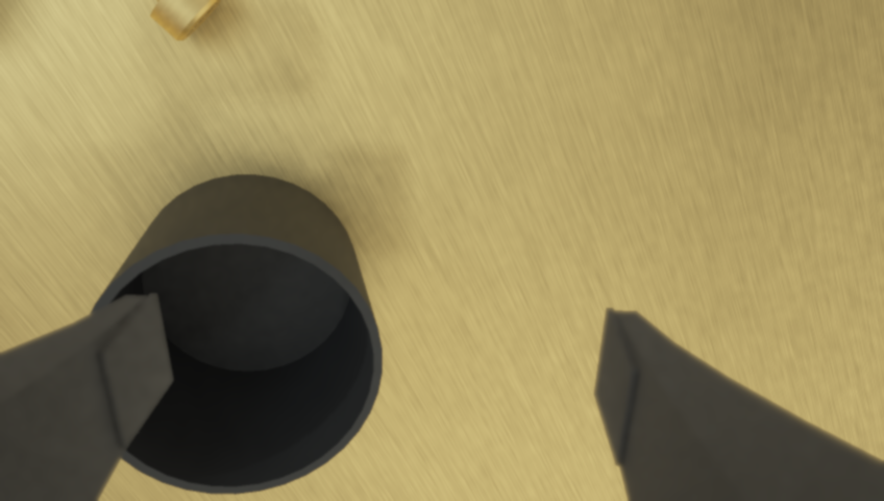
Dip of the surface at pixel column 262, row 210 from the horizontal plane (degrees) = 90
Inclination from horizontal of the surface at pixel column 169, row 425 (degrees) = 90
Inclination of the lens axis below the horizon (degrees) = 67
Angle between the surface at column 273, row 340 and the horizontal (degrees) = 0
